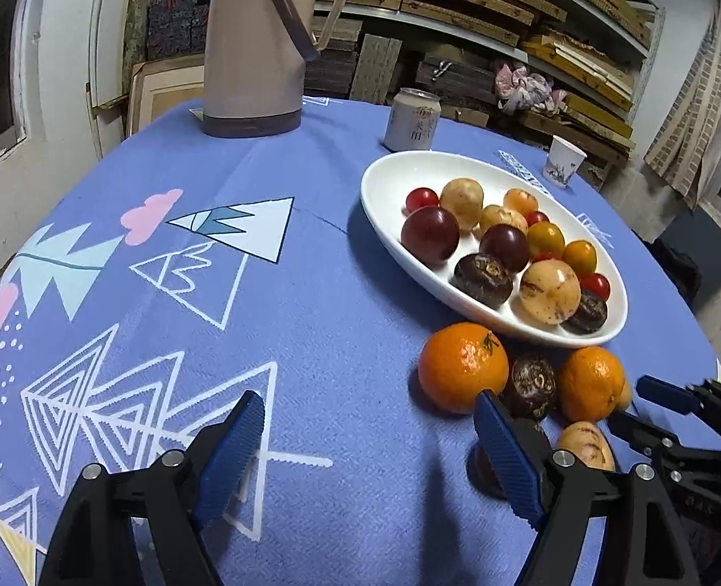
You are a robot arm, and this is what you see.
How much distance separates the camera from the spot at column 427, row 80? Roughly 112.8 cm.
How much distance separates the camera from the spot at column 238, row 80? Roughly 32.4 cm.
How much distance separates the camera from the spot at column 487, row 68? Roughly 112.5 cm.
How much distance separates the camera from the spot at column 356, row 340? Roughly 17.5 cm.
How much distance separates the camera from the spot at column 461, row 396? Roughly 13.1 cm.
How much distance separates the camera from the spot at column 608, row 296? Roughly 20.8 cm.
